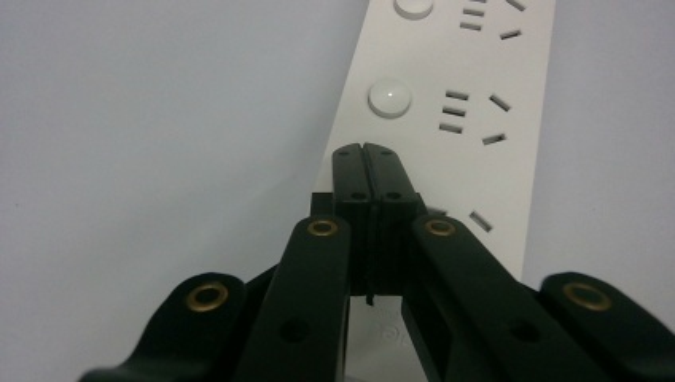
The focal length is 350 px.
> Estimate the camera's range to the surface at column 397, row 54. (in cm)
12.5 cm
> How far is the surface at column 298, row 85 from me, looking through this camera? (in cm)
16.1 cm
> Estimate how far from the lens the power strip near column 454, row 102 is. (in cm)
11.8 cm
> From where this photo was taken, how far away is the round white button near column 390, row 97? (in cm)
11.9 cm
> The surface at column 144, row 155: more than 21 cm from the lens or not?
no
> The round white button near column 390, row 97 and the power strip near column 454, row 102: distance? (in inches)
0.9 in
